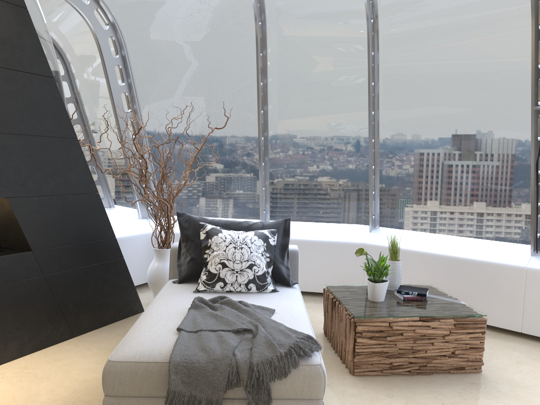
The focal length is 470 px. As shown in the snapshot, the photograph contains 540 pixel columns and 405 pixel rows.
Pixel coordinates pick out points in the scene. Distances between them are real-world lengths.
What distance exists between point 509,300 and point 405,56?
97.1 inches

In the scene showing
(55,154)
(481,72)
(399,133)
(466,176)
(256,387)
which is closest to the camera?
(256,387)

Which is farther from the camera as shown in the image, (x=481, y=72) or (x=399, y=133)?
(x=399, y=133)

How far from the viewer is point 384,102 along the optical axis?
4899 millimetres

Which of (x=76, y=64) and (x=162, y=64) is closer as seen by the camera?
(x=76, y=64)

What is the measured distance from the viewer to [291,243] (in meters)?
5.12

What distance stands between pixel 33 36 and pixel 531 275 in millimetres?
4317

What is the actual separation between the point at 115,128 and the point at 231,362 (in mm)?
3626

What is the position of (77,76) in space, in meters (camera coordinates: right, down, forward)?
(-1.95, -1.28, 4.73)

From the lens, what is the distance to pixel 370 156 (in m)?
4.90

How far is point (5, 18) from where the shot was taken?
311 centimetres

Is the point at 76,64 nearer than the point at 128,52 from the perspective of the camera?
Yes

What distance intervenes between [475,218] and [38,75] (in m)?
4.08

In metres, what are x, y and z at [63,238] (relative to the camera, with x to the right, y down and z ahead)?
(-1.60, 0.28, 3.62)

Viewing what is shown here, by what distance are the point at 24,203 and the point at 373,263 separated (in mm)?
2578

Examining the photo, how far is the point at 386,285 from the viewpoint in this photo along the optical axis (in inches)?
140

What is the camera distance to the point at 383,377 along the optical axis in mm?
3216

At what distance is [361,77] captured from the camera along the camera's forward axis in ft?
16.1

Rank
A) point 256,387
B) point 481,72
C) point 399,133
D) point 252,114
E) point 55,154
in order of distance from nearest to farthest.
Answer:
1. point 256,387
2. point 55,154
3. point 481,72
4. point 399,133
5. point 252,114

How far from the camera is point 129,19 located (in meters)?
5.00

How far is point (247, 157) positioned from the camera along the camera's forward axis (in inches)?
214

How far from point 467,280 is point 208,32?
11.8ft

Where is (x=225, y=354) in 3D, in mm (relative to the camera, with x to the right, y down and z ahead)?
(-225, 776, 2385)
